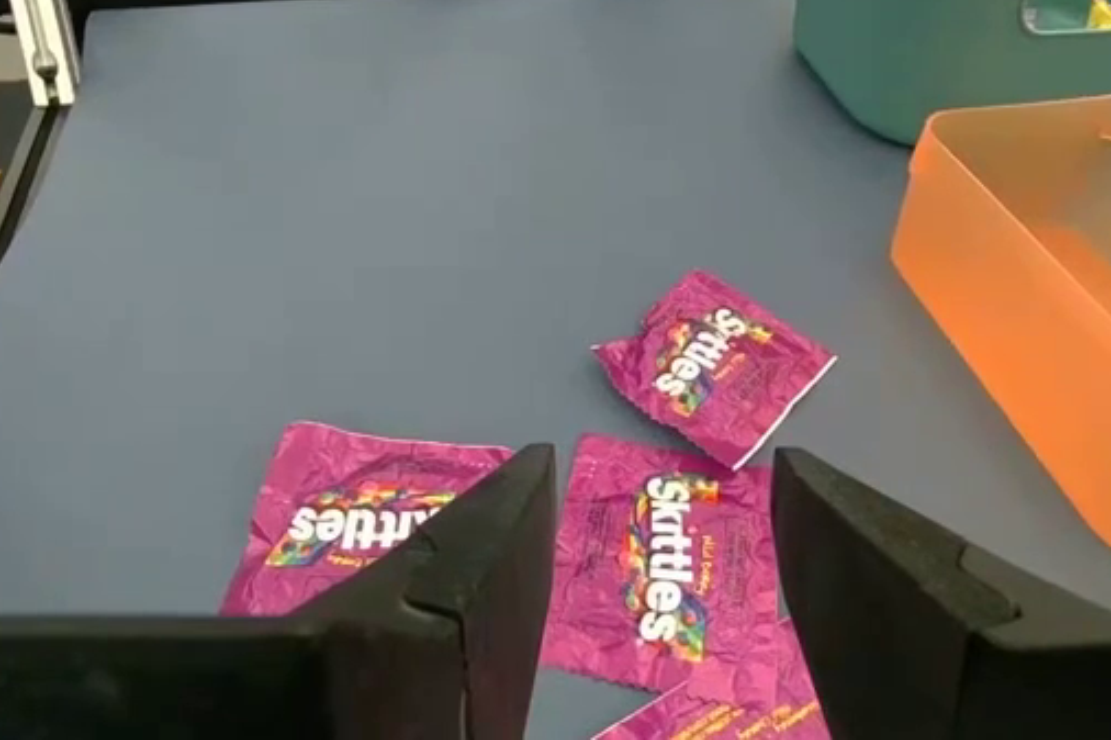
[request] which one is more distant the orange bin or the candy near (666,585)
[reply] the orange bin
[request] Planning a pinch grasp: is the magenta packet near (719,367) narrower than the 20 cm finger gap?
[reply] yes
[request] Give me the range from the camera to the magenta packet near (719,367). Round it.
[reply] about 28 cm
